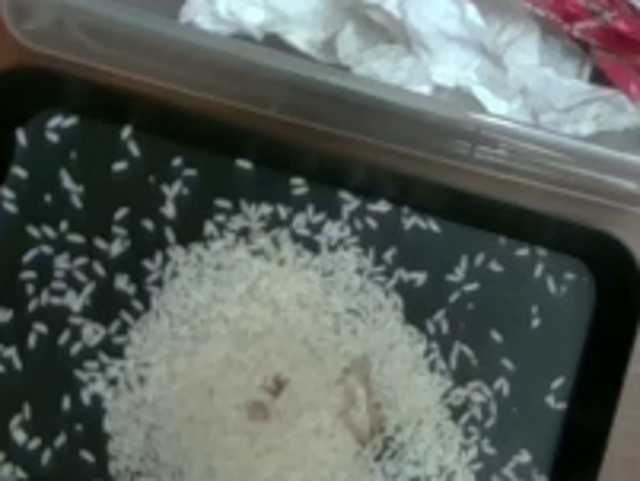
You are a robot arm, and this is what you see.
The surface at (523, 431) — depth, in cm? It's about 42.6 centimeters away.
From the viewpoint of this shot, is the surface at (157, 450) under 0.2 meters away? No.
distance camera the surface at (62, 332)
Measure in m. The camera is 0.438 meters from the surface at (62, 332).
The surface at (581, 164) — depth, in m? 0.384 meters from the camera.
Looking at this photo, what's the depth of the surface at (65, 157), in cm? Approximately 44.2 centimeters.
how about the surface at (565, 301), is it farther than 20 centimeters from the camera Yes.
